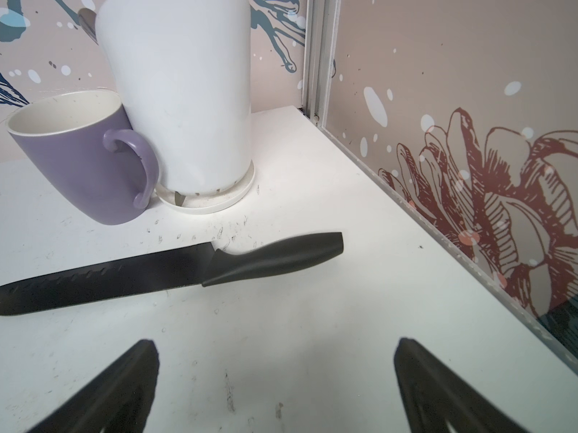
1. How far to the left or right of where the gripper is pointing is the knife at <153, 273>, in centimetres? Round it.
11 centimetres to the left, roughly.
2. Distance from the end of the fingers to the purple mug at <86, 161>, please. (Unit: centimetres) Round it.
Approximately 21 centimetres.
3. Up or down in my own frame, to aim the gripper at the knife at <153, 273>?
In the end effector's frame, the vertical direction toward the knife at <153, 273> is down.
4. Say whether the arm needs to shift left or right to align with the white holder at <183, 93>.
Left!
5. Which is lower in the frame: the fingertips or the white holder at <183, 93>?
In the frame, the fingertips appear lower than the white holder at <183, 93>.
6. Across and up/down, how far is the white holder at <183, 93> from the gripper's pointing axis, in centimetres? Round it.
Move the gripper 7 centimetres to the left and 8 centimetres up.
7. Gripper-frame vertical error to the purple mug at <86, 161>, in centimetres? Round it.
For the arm to point straight at the purple mug at <86, 161>, its up/down shift in gripper coordinates is 4 centimetres up.
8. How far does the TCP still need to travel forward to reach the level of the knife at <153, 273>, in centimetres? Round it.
Something like 11 centimetres.
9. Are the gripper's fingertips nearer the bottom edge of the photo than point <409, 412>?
No.
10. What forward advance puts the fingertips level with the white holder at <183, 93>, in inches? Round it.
6 inches.
